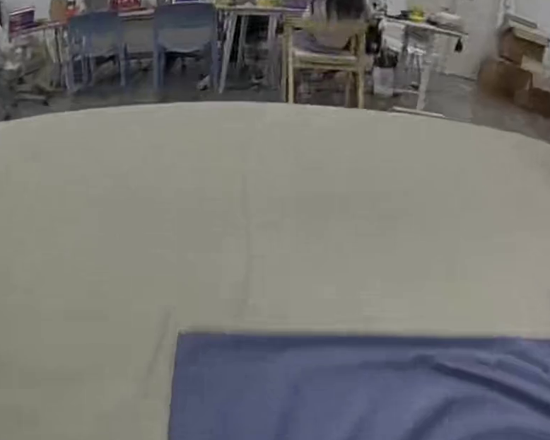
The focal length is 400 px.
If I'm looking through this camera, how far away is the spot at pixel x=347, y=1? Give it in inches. 94.6 in
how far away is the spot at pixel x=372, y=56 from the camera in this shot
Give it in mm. 3960 mm
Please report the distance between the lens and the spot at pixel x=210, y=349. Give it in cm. 39.6 cm
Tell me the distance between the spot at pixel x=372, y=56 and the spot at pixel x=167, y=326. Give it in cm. 414.2 cm
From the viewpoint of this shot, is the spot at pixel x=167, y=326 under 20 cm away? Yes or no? no
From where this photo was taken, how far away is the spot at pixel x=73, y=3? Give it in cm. 359.1 cm
